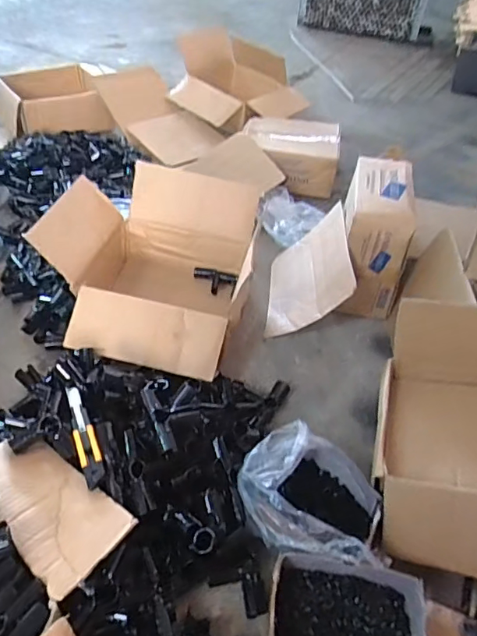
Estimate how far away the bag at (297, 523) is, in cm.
80.7
